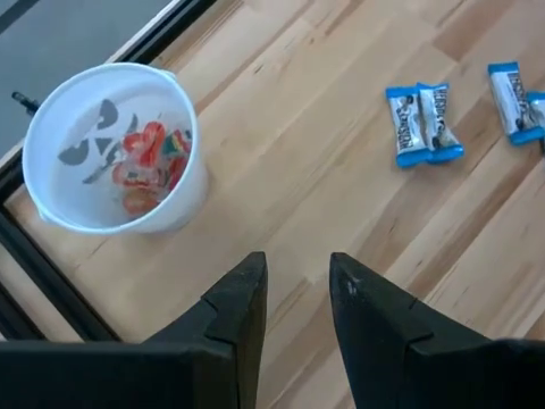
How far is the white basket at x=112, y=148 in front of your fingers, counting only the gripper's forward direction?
286 millimetres.
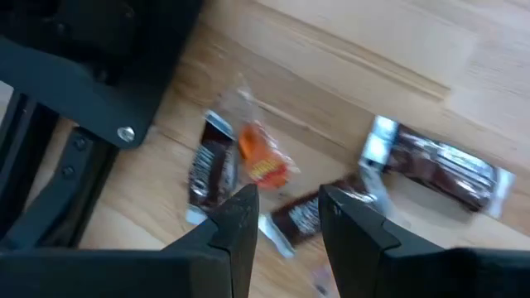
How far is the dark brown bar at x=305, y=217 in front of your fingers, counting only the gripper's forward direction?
44 millimetres.
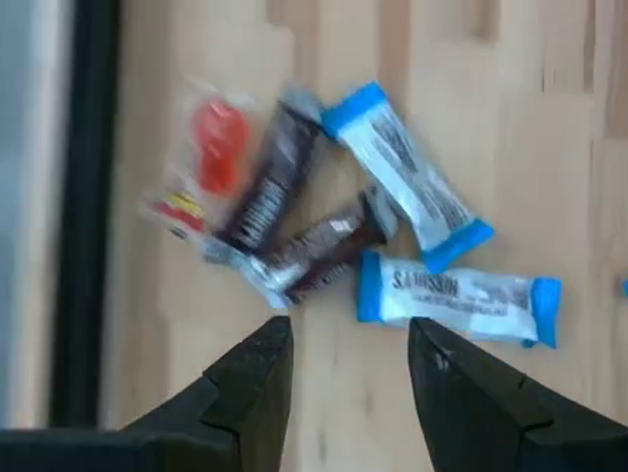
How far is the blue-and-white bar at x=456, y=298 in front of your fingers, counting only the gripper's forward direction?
90 millimetres.
